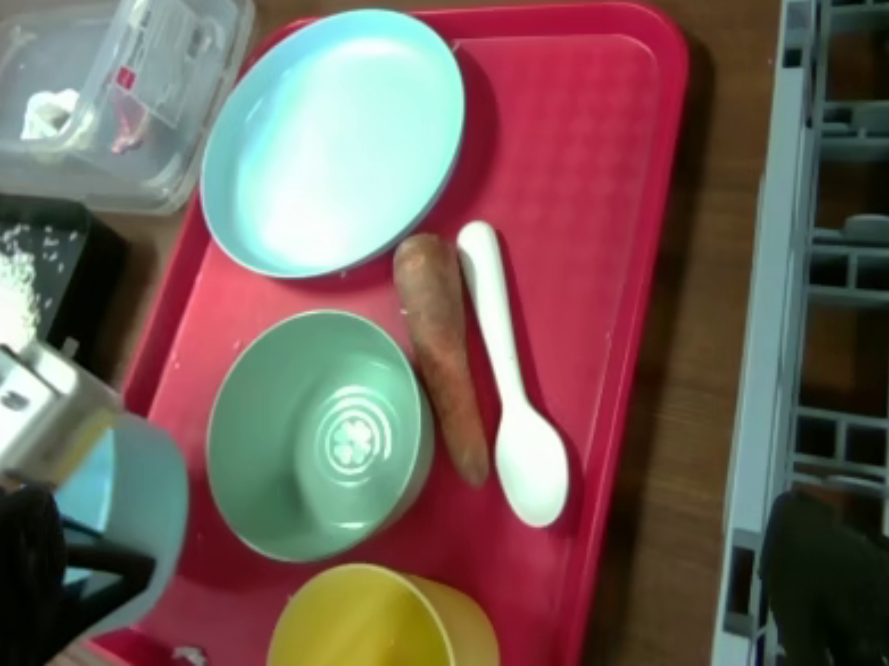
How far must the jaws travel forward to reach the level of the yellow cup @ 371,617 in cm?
15
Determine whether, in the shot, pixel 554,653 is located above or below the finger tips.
Below.
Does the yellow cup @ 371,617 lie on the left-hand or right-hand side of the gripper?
left
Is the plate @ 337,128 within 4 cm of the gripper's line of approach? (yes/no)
No.
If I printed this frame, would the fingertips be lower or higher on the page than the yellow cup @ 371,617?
Higher.
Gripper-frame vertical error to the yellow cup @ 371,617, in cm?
20 down
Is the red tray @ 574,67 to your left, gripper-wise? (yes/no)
No.
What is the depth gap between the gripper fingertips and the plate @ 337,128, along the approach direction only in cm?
39
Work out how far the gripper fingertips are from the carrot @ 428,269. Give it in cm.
28
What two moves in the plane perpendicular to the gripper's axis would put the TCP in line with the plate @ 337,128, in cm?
5 left, 5 down
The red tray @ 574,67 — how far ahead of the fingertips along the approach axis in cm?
35
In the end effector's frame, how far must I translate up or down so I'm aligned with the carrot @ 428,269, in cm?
9 down
